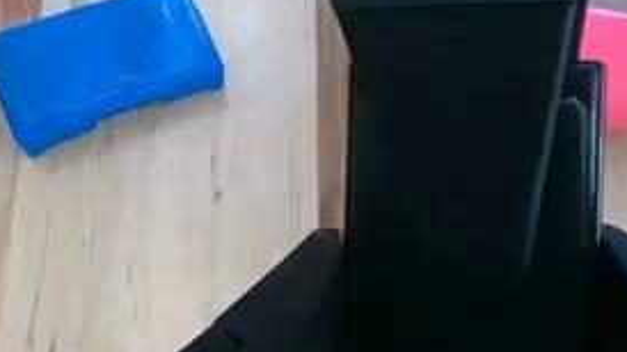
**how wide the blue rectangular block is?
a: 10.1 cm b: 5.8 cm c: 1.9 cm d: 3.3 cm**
d

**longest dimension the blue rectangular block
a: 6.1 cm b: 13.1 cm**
a

